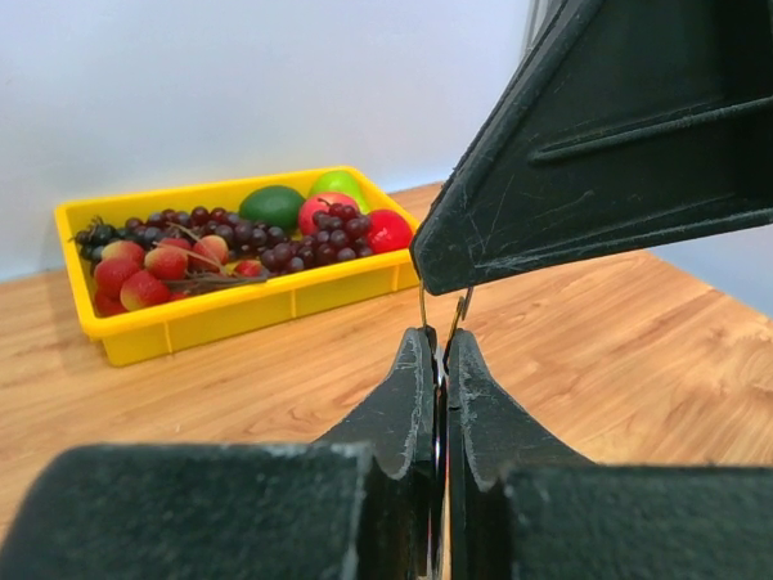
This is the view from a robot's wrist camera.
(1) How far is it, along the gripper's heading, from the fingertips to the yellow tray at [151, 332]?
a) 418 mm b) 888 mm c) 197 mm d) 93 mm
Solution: c) 197 mm
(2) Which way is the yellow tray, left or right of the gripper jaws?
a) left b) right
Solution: a) left
